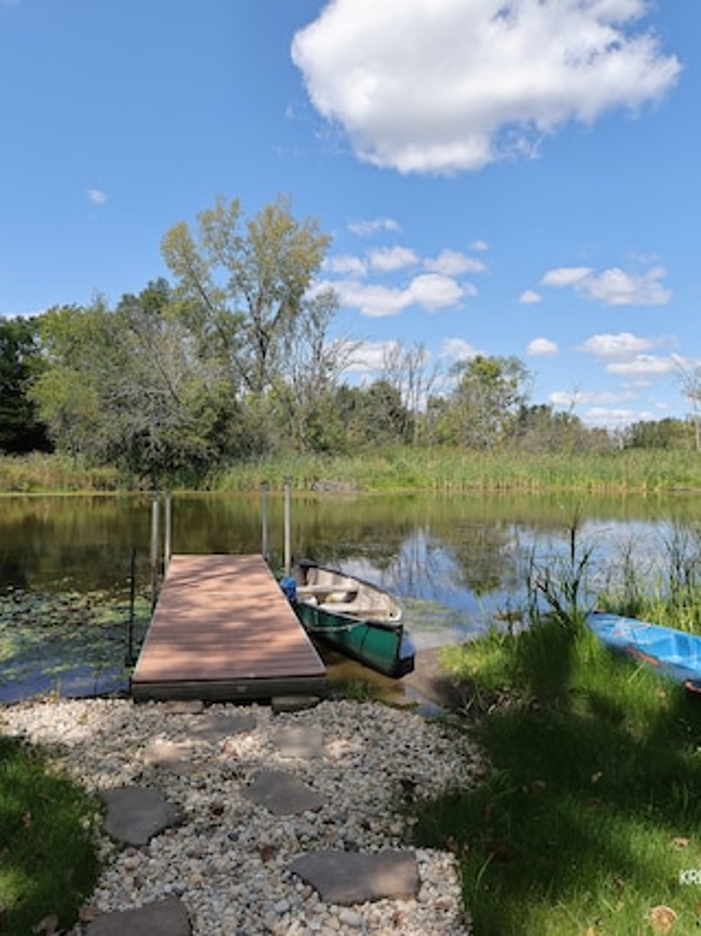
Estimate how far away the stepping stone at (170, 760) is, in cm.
347.0
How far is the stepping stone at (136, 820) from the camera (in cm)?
279.7
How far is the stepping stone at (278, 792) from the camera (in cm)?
299.4
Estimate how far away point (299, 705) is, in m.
4.652
